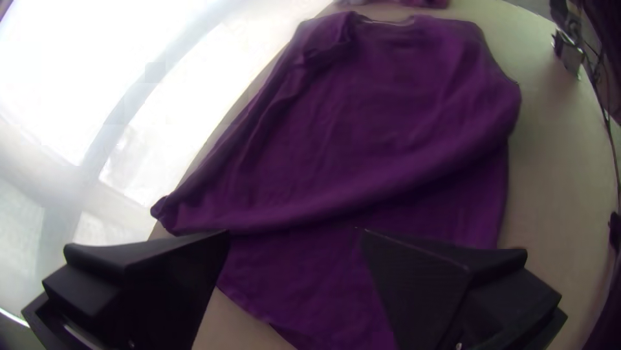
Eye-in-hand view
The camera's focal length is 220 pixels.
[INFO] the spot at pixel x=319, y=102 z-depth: 32.7 cm.
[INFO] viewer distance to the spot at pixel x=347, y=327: 17.3 cm.
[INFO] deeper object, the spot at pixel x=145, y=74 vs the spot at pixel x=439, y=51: The spot at pixel x=145, y=74.
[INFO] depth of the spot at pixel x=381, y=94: 27.7 cm.
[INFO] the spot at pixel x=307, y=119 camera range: 32.2 cm.
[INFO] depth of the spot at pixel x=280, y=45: 56.6 cm.
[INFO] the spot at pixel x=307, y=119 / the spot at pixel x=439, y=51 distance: 23.6 cm.
